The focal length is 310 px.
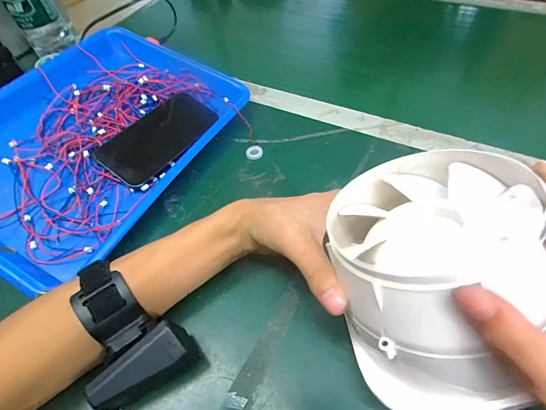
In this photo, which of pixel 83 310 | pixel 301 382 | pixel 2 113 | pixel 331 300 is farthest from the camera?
pixel 2 113

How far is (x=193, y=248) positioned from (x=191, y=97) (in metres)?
0.256

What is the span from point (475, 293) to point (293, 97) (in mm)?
376

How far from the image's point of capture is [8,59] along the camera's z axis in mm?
447

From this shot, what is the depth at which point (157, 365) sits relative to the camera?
0.715 feet

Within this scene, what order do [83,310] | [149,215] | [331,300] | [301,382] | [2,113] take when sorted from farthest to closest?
[2,113]
[149,215]
[301,382]
[83,310]
[331,300]

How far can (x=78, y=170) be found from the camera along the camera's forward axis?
355 millimetres

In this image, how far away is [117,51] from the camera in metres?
0.461

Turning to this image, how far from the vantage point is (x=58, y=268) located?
30.5cm

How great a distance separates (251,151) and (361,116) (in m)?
0.156

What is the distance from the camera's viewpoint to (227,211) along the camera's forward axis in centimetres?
25.8

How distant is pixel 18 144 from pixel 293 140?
1.055 ft

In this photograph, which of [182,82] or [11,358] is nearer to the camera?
[11,358]

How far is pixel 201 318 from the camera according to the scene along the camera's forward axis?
0.893 feet

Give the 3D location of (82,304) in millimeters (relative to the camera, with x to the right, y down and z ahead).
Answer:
(-132, 69, 217)

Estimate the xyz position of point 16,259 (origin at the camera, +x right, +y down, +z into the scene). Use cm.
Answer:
(-24.1, 5.2, 29.5)

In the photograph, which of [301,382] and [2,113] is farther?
[2,113]

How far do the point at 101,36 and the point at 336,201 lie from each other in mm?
443

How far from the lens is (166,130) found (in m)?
0.394

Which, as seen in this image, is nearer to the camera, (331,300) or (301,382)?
(331,300)

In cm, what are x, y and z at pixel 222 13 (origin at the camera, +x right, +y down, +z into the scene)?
(-14.5, -55.5, 90.7)

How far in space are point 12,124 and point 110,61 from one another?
16.5 centimetres

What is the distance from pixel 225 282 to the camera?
0.289 meters
